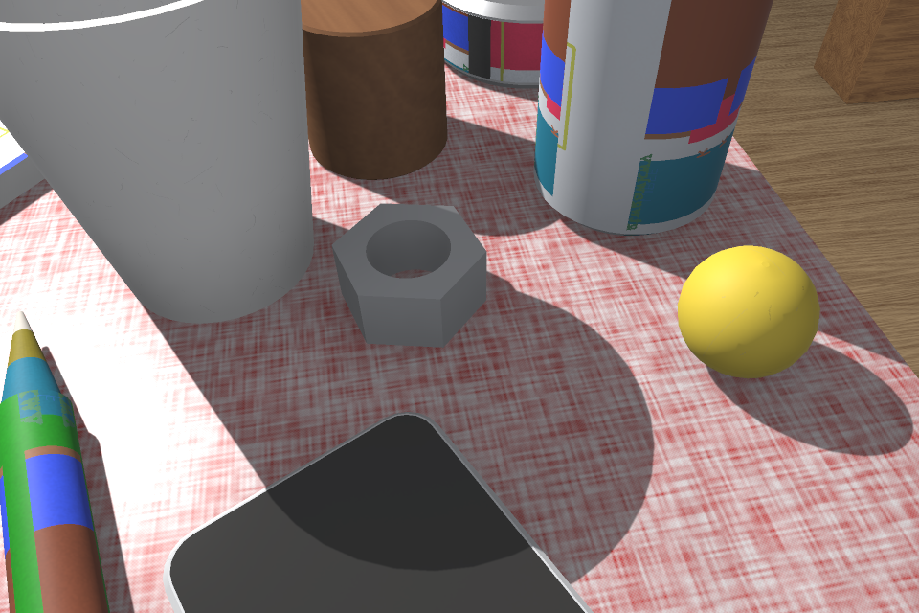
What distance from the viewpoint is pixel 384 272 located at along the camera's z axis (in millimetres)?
222

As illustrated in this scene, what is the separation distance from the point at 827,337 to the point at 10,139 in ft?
0.970

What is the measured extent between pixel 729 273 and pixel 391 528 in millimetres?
101

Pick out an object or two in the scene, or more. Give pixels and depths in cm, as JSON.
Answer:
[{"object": "cylinder", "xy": [374, 85], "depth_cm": 23.0}, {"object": "ball", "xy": [749, 311], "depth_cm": 17.2}]

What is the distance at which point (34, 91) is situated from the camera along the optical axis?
0.479 ft

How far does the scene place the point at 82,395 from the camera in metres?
0.197

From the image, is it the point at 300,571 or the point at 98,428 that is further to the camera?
the point at 98,428

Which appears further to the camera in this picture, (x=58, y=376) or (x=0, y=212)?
(x=0, y=212)

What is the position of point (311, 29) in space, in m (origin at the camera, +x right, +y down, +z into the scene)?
(-0.045, -0.085, 0.221)

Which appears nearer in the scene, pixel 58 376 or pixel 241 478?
pixel 241 478

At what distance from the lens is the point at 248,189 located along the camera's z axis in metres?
0.182

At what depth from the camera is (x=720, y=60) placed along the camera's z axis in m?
0.186

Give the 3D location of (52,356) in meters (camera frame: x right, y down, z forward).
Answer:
(-0.117, 0.014, 0.206)

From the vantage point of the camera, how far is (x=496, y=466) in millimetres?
179

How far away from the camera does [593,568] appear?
0.161 meters

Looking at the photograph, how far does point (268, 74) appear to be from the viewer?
0.545 ft

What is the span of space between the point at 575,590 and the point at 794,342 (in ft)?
0.258

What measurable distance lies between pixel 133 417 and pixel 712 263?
0.157 metres
